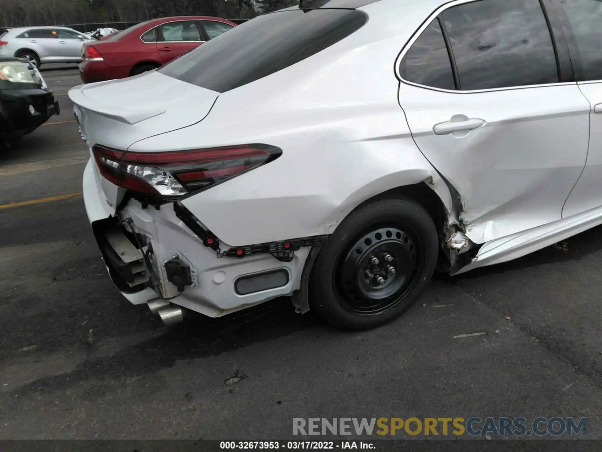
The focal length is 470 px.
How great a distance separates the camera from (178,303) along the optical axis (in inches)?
86.6

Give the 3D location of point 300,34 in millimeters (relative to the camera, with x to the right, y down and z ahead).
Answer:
(-1, -991, 2455)

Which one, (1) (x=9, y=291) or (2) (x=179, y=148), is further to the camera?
(1) (x=9, y=291)

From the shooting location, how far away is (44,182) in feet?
17.0

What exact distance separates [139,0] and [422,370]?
152 feet

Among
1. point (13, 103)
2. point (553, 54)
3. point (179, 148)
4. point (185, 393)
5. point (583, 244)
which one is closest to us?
point (179, 148)

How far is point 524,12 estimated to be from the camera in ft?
8.82

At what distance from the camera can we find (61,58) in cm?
1580

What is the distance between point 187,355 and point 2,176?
13.9ft

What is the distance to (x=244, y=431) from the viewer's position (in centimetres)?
209

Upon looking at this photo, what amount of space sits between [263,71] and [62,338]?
6.10 feet

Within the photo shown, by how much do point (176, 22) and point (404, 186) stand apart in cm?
880

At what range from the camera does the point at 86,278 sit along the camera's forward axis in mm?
3287

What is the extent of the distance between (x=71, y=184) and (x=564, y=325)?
4779mm

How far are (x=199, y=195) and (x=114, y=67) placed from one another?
8.30 metres

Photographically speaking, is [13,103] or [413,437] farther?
[13,103]

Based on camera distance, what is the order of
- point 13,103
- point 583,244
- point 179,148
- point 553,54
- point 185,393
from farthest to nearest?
point 13,103
point 583,244
point 553,54
point 185,393
point 179,148

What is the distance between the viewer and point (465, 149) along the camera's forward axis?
7.96ft

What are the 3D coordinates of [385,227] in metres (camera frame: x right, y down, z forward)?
(0.44, 0.01, 2.45)

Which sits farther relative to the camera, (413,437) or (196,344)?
(196,344)

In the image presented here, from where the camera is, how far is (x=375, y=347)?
2.57 m

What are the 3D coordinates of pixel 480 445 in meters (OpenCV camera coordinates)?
(0.76, 0.93, 2.02)

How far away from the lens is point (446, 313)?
283 cm
